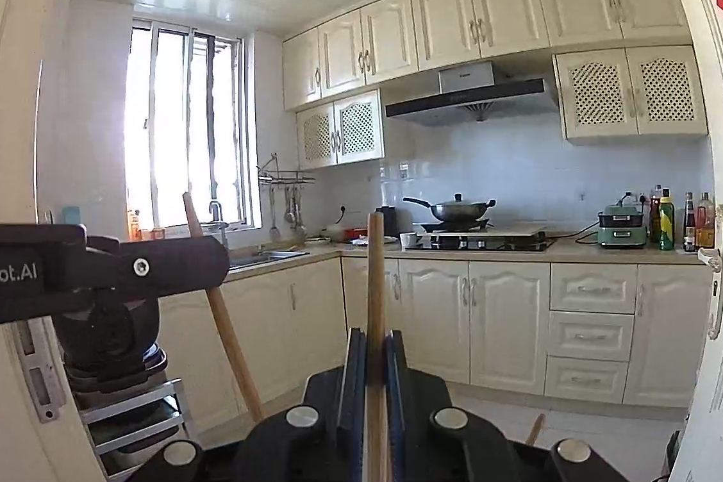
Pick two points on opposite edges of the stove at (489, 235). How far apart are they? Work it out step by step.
True size ≈ 64.0 cm
Edge pixels: (424, 234), (545, 236)
Size in the image = √((545 - 424)² + (236 - 234)²) = 121 px
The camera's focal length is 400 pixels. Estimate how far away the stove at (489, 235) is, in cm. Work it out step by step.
Depth = focal length × true size / size in the image = 400 × 64.0 / 121 = 211.6 cm
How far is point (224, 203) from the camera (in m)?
2.393
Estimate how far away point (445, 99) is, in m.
1.905
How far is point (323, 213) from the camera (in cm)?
293.9
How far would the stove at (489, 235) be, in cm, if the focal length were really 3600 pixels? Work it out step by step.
Depth = focal length × true size / size in the image = 3600 × 64.0 / 121 = 1904.1 cm
